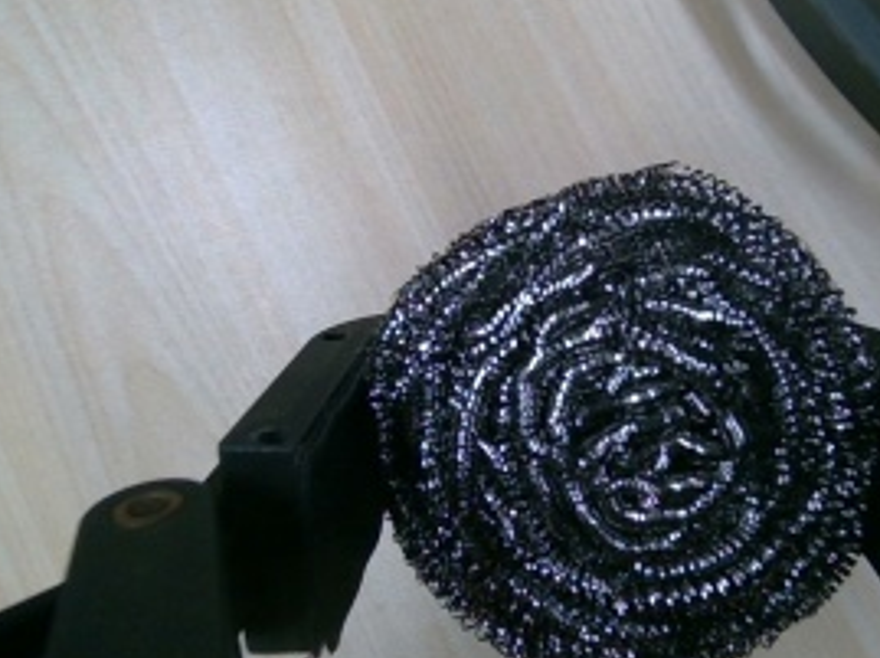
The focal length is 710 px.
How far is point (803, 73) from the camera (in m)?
0.16
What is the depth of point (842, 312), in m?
0.08
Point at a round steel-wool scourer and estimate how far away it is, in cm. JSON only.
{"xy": [626, 378], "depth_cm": 7.5}
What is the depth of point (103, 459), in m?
0.16
